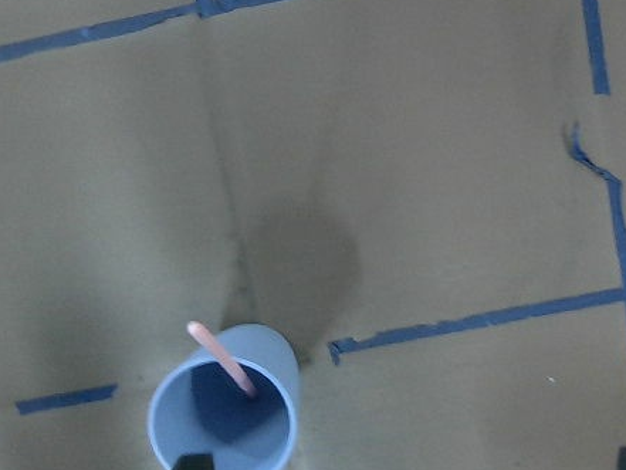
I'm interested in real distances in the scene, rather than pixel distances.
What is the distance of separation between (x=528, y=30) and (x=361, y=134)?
0.410ft

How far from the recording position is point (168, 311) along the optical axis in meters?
0.458

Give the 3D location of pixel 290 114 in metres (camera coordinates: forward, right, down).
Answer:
(0.428, -0.015, -0.078)

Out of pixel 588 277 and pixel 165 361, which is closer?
pixel 588 277

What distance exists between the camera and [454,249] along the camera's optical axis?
432 mm

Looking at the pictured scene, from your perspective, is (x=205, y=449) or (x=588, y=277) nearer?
(x=205, y=449)

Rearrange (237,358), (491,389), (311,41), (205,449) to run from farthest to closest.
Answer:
(491,389), (311,41), (205,449), (237,358)

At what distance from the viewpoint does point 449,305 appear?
17.28 inches

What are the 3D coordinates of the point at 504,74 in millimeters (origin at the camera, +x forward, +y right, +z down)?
(410, 123, -103)

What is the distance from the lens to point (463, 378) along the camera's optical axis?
44.6cm

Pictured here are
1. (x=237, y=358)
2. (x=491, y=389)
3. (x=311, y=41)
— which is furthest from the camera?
(x=491, y=389)

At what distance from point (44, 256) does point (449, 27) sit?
308 mm

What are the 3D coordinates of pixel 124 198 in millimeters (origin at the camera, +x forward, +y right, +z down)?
(447, -125, -25)

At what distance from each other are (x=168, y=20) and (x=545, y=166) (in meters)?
0.261

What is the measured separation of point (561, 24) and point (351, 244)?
0.195 m

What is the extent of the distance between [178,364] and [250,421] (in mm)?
69

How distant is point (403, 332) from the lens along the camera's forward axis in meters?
0.445

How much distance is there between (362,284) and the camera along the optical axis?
0.442m

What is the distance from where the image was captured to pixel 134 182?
44.5 centimetres

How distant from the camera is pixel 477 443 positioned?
1.487ft

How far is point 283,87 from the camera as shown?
1.395 feet

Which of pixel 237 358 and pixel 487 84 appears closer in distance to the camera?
pixel 237 358

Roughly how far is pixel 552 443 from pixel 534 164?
196 mm
